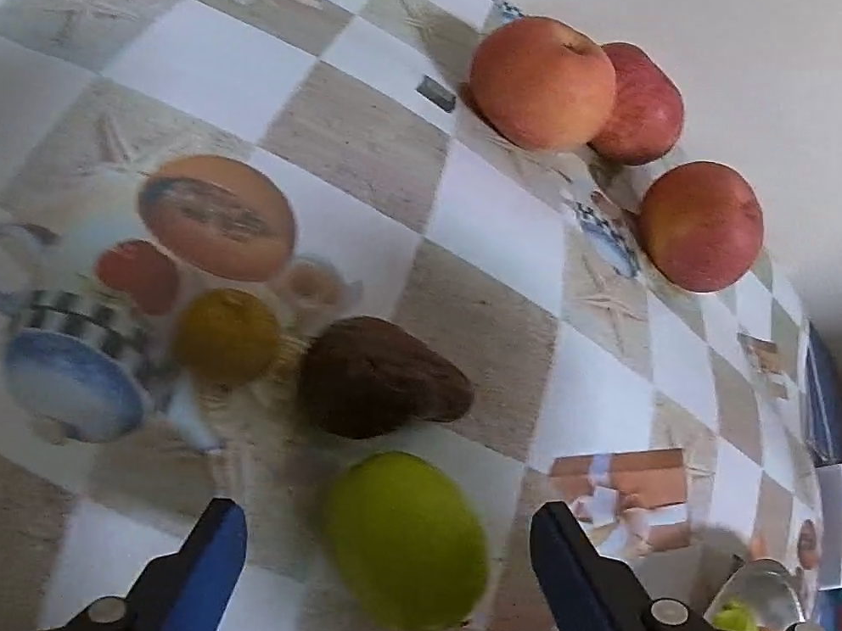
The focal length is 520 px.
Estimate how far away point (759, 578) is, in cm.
20.5
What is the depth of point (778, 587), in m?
0.217
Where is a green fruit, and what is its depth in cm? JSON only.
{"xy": [406, 542], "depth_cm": 11.8}
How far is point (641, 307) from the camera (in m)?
0.241
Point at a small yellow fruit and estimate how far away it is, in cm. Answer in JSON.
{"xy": [227, 339], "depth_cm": 12.4}
